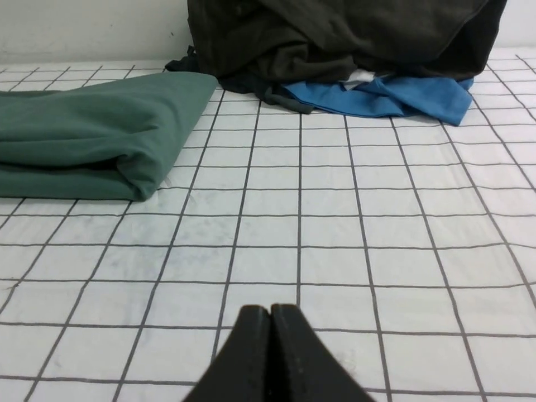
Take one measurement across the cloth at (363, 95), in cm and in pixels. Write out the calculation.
Actual span ≈ 19.5 cm
Edges: (289, 91), (470, 102)
Span in pixels = √((470 - 289)² + (102 - 91)²) = 181 px
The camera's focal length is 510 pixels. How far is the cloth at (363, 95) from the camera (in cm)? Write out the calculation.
Distance = focal length · actual span / span in pixels = 510 · 19.5 / 181 = 54.9 cm
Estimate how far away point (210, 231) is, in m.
0.39
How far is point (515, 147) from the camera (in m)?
0.47
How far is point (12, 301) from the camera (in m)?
0.34
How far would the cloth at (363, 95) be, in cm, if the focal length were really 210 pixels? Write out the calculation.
Distance = focal length · actual span / span in pixels = 210 · 19.5 / 181 = 22.6 cm
